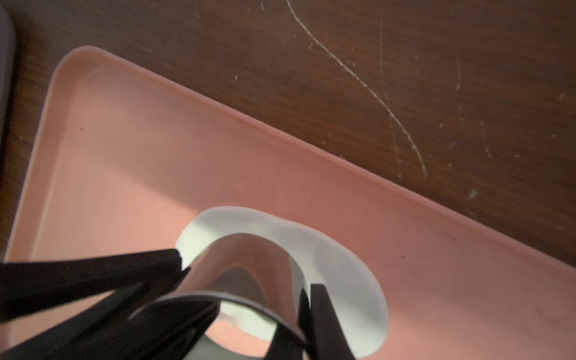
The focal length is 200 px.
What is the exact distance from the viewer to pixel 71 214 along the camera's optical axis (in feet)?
0.522

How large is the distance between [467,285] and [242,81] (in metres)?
0.173

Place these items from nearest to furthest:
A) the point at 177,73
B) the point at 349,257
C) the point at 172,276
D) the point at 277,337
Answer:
the point at 277,337 → the point at 172,276 → the point at 349,257 → the point at 177,73

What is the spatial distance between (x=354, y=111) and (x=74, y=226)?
0.737 ft

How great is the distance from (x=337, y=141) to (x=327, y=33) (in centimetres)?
6.2

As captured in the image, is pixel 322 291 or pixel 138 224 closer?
pixel 322 291

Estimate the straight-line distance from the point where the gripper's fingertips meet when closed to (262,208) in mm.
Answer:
54

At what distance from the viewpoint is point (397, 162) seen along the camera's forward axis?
116 mm

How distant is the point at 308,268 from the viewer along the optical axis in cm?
12.3

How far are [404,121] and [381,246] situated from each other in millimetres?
68

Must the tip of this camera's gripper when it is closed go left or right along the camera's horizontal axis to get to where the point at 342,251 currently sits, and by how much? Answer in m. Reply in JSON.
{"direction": "right", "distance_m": 0.026}

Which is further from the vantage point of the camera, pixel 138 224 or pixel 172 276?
pixel 138 224

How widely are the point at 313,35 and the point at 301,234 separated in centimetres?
11.5

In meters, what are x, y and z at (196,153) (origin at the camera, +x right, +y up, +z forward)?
(-0.069, 0.019, 0.139)

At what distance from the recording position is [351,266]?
0.118 m

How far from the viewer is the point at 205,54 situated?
139 mm

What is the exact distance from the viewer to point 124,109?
150 mm

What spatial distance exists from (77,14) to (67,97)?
64 millimetres

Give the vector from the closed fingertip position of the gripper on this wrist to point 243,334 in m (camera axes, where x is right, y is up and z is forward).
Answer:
(-0.035, -0.041, 0.036)

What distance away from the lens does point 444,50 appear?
0.367 ft

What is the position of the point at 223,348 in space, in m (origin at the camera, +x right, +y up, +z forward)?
(-0.049, -0.102, 0.133)

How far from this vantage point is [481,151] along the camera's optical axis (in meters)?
0.109

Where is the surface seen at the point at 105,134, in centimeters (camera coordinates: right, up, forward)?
(-14.6, 3.5, 15.4)

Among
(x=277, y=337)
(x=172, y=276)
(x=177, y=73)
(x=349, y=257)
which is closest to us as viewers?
(x=277, y=337)

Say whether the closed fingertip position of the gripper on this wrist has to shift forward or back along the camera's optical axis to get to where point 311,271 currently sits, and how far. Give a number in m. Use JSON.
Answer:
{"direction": "forward", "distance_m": 0.027}

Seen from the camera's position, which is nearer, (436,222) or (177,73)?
(436,222)

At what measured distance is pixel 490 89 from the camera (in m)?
0.108
